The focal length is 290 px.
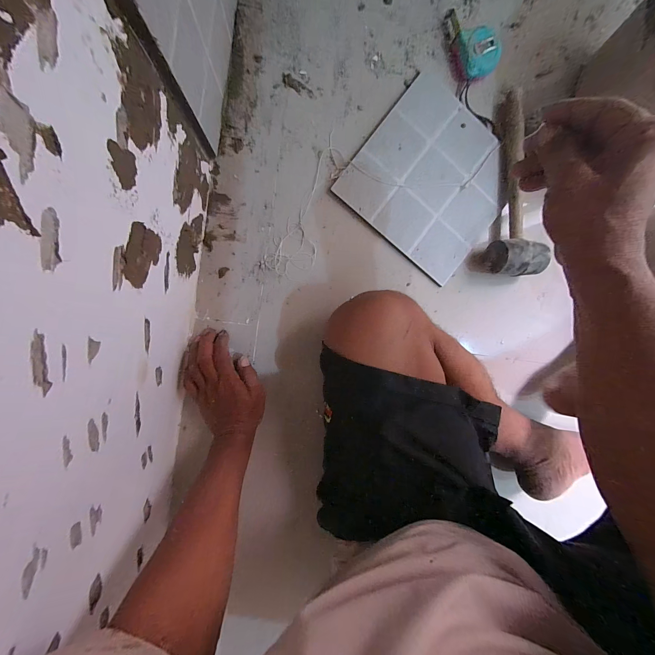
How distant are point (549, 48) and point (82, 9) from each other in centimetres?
66.6

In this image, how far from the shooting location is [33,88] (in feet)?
0.559

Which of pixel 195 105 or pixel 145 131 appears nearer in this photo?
pixel 145 131

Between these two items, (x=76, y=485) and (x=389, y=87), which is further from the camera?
(x=389, y=87)

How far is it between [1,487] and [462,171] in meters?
0.643

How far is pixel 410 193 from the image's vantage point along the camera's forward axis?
0.478 meters

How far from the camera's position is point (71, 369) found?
231 millimetres

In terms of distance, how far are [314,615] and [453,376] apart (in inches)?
11.47

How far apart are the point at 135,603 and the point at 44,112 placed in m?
0.396

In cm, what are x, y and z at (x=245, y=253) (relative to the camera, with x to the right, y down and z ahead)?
(-13.2, -12.0, 46.7)

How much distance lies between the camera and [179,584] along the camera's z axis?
0.937 feet

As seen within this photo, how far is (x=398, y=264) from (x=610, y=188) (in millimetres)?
289

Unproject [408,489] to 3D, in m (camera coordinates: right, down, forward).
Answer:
(0.103, 0.206, 0.367)

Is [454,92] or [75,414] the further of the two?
[454,92]

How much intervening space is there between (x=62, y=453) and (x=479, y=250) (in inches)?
23.24

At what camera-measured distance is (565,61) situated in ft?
1.611

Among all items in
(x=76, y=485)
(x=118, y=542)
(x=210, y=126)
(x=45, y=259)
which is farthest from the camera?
(x=210, y=126)

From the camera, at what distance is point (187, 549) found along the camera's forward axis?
31.0cm

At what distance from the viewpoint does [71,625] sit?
27.5 cm

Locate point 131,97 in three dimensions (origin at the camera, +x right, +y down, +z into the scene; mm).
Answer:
(-173, -203, 255)

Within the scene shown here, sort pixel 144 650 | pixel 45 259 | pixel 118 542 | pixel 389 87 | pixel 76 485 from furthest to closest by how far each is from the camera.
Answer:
pixel 389 87 → pixel 118 542 → pixel 76 485 → pixel 144 650 → pixel 45 259

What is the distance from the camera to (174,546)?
1.016ft

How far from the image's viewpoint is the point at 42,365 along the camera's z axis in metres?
0.204
